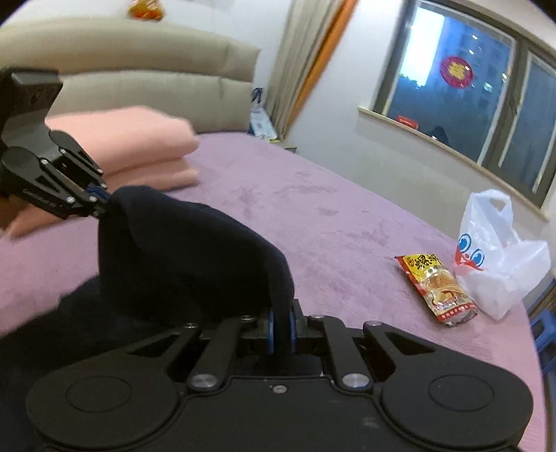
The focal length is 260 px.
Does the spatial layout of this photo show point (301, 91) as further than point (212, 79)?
Yes

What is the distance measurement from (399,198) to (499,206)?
3.180 ft

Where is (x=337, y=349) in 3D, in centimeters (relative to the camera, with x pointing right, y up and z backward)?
(1.6, -3.1, -6.8)

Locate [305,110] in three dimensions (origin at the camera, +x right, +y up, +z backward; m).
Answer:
(0.196, 1.072, -1.918)

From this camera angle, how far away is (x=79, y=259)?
0.39 m

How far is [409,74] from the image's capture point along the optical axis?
1418 mm

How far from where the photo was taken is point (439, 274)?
0.59 m

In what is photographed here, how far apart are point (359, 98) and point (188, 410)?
204.2 cm

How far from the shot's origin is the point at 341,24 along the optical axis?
4.604 ft

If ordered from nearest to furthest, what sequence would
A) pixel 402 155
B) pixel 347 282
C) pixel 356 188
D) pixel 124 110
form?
pixel 347 282, pixel 124 110, pixel 356 188, pixel 402 155

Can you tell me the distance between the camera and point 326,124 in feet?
6.15

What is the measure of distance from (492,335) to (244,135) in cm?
156.3

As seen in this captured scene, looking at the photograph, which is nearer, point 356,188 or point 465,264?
point 465,264

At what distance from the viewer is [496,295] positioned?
22.71 inches

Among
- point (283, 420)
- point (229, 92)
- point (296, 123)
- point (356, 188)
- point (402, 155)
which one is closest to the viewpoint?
point (283, 420)

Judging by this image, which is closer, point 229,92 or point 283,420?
point 283,420

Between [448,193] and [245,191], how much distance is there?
145.3cm

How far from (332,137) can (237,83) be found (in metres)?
0.85

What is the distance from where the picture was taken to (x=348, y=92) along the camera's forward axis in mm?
1680

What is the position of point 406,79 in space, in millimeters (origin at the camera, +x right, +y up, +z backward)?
(908, 1189, -1452)

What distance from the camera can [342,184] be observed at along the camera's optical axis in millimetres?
1170

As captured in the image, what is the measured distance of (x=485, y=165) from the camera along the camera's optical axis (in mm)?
1366

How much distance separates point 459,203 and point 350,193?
3.319 feet
